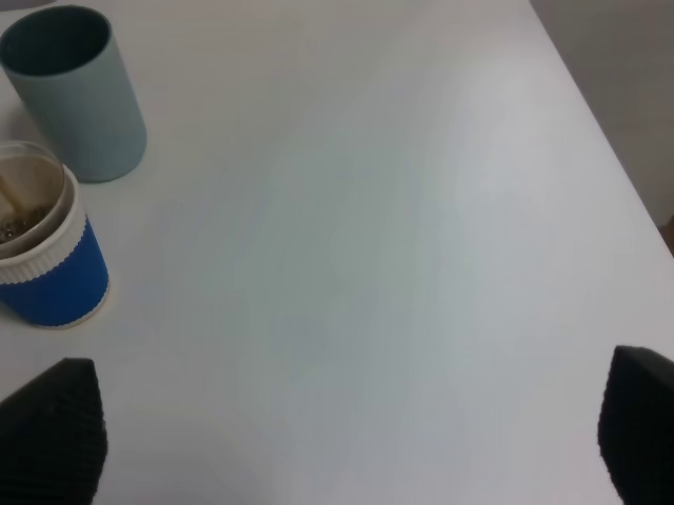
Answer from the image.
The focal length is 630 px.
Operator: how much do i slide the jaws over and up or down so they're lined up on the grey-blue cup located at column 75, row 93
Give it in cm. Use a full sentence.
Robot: To face the grey-blue cup located at column 75, row 93 head-on, the hand should translate 16.0 centimeters to the left and 1.8 centimeters up.
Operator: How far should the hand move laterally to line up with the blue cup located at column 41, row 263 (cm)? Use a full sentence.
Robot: To line the gripper up with the blue cup located at column 41, row 263, it needs to move 15.3 centimeters to the left.
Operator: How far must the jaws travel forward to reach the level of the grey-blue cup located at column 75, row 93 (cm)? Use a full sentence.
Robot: The gripper's remaining advance to be level with the grey-blue cup located at column 75, row 93 is 29.7 centimeters.
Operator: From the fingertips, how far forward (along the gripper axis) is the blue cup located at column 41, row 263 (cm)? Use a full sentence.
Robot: The gripper's remaining advance to be level with the blue cup located at column 41, row 263 is 20.1 centimeters.
